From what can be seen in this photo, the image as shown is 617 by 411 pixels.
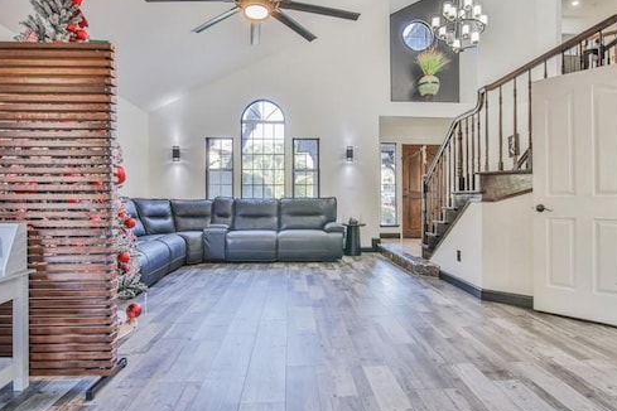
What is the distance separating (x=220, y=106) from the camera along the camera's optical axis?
6.58m

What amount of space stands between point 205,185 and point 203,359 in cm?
480

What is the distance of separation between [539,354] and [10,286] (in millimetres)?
2938

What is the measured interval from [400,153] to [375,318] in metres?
5.41

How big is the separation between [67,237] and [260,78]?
17.5 feet

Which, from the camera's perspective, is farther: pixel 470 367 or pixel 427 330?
pixel 427 330

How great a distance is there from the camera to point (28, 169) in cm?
185

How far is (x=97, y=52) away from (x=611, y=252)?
12.0ft

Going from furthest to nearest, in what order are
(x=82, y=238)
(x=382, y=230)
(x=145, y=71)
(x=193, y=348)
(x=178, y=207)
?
(x=382, y=230)
(x=178, y=207)
(x=145, y=71)
(x=193, y=348)
(x=82, y=238)

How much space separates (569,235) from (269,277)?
10.3 feet

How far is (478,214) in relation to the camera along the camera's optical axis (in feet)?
11.5

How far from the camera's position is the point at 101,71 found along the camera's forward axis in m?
1.86

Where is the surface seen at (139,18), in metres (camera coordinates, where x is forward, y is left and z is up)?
(3.82, 1.80, 2.00)

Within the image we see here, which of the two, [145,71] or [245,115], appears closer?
[145,71]

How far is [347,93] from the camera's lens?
21.7 feet

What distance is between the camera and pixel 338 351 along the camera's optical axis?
90.3 inches

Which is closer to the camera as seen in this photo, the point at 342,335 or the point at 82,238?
the point at 82,238

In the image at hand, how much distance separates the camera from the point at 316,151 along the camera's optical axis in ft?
21.8

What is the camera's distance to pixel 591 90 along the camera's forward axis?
2763 millimetres

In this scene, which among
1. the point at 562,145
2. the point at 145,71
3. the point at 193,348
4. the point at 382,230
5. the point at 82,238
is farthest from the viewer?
the point at 382,230

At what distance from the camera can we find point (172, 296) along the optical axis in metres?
3.64

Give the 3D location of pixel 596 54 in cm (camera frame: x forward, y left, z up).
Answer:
(324, -262, 138)

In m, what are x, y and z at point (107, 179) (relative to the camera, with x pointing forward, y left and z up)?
(1.87, 1.04, 0.14)
